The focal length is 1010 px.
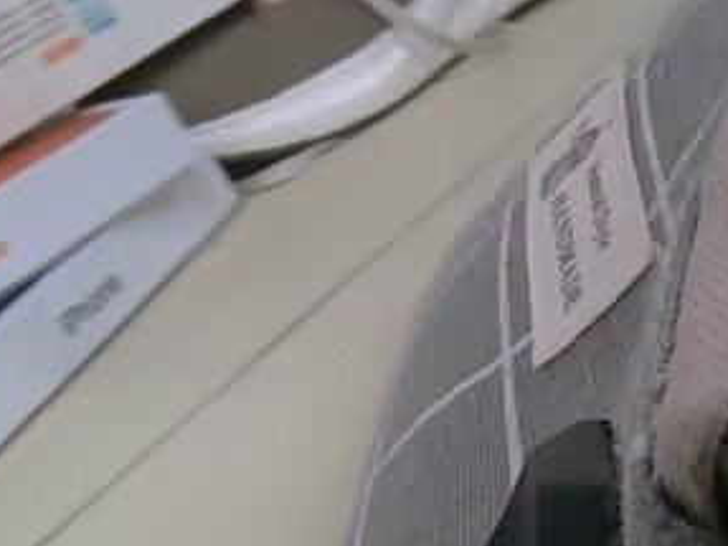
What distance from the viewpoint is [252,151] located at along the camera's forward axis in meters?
0.418

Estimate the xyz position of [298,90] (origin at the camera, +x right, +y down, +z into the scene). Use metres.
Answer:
(-0.025, -0.072, 0.420)

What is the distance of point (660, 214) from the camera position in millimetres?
124

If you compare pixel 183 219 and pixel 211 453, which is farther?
pixel 183 219

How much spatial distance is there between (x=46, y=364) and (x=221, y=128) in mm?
131

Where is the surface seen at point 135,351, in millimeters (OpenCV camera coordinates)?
(-70, 25, 327)

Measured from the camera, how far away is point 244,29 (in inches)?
16.76

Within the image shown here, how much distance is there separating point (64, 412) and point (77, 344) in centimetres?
2.8

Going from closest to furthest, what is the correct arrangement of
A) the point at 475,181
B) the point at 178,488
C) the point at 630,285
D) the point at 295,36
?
the point at 630,285
the point at 178,488
the point at 475,181
the point at 295,36

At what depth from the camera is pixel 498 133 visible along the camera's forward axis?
14.32 inches

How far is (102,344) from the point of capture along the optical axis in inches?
13.49

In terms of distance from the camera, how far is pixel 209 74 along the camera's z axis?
1.377 ft

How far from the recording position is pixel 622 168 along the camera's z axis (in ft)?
0.457

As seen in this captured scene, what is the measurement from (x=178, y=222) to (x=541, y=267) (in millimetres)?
250

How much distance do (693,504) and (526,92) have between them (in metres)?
0.347

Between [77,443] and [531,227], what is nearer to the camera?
[531,227]

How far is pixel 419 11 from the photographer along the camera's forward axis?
44.1 cm

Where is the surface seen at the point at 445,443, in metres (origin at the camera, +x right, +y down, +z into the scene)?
(0.011, 0.024, 0.138)

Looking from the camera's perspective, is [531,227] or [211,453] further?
[211,453]

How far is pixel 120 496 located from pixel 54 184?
5.08 inches

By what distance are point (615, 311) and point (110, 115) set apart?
277 mm

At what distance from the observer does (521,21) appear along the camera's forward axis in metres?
0.481

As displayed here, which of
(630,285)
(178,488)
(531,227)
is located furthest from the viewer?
(178,488)
